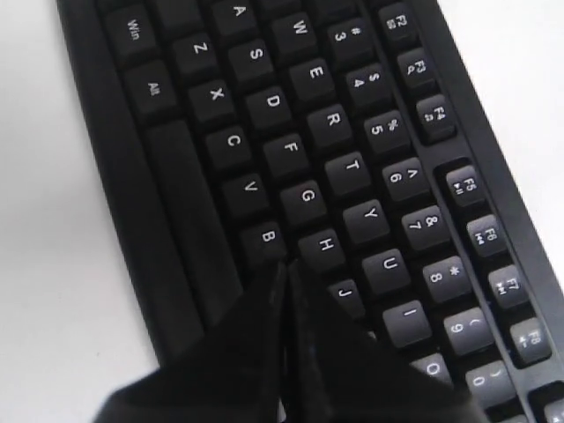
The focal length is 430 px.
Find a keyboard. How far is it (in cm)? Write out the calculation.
Location: (265, 131)
Edge pixels: (112, 211), (526, 211)
Size in pixels = 526 − 112 = 414 px
True size ≈ 15.6 cm
Distance from the camera = focal length × true size ÷ size in pixels = 430 × 15.6 ÷ 414 = 16.2 cm
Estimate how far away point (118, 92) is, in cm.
16.8
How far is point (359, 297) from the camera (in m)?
0.156
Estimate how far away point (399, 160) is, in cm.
16.4
